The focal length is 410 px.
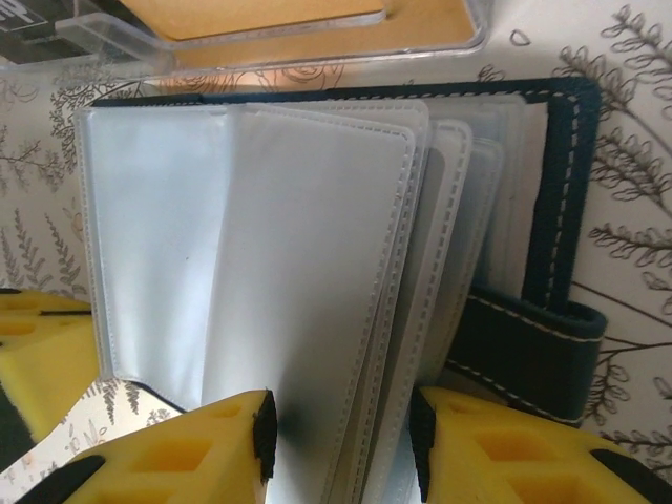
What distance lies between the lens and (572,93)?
77 millimetres

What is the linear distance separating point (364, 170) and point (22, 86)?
0.623 feet

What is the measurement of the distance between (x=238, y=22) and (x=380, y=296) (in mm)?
74

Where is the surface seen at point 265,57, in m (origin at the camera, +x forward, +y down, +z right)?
(0.111, -0.053, -0.020)

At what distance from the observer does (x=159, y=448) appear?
6.9cm

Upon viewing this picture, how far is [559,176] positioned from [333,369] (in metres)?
0.059

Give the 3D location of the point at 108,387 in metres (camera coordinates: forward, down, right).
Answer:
(0.170, 0.057, -0.097)

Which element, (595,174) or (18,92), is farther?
(18,92)

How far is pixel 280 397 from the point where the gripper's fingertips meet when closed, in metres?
0.016

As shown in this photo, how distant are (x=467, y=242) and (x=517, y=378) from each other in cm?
2.8

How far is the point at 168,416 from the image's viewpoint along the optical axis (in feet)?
0.494

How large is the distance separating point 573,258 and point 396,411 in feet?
0.152

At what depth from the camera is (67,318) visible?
0.462ft

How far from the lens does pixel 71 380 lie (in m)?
0.135

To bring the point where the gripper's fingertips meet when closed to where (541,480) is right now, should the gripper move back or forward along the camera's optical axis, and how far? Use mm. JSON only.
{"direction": "back", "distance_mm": 35}

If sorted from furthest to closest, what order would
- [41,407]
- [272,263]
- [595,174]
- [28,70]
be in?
1. [28,70]
2. [41,407]
3. [272,263]
4. [595,174]

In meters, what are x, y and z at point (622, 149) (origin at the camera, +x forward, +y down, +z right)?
(0.075, -0.019, 0.052)

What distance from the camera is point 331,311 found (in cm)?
8.9

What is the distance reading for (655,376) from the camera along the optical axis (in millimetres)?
75

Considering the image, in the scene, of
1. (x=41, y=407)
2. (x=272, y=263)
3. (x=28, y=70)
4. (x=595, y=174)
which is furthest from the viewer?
(x=28, y=70)

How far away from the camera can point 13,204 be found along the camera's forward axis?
199 mm

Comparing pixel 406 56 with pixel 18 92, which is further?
pixel 18 92

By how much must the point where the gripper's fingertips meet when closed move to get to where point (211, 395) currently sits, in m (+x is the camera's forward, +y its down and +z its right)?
(0.022, 0.005, -0.037)

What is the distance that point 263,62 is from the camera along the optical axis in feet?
0.372

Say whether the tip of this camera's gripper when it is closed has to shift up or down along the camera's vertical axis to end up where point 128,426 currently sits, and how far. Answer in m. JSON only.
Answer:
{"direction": "down", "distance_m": 0.036}

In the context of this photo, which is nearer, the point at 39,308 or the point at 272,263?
the point at 272,263

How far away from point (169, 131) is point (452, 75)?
3.08 inches
